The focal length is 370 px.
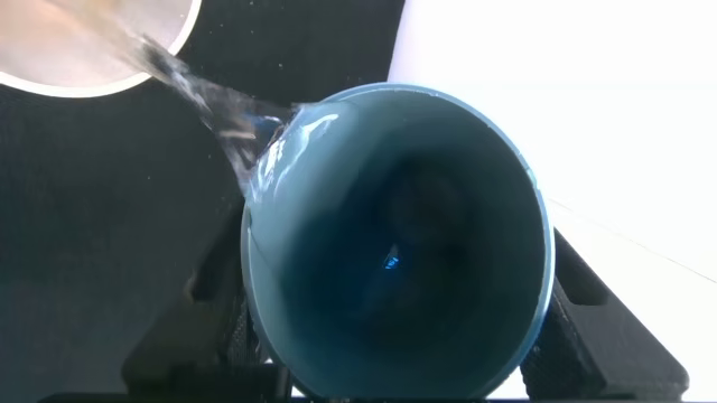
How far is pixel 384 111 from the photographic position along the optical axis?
90 mm

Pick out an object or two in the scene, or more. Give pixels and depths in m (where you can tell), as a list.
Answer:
- cream-white cup (77, 45): 0.131 m
- teal-green tumbler (391, 258)

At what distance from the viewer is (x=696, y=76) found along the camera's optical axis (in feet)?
1.231

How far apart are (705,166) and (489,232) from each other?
467mm

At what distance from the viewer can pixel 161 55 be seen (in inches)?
5.04

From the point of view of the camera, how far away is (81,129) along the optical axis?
0.215m

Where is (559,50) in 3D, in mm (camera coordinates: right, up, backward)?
(233, 177, -411)

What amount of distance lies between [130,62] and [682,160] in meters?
0.532

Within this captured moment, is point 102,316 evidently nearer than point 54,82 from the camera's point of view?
No

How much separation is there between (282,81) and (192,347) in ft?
0.990

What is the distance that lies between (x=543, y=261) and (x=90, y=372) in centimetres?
39.0

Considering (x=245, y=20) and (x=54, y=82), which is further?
(x=245, y=20)

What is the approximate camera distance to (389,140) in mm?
103

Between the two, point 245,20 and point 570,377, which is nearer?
point 570,377

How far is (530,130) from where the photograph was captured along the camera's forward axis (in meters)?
0.462

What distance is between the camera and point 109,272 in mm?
283

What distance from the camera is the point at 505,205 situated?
9.1 cm

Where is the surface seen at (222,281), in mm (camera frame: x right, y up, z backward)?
(-30, -17, -82)
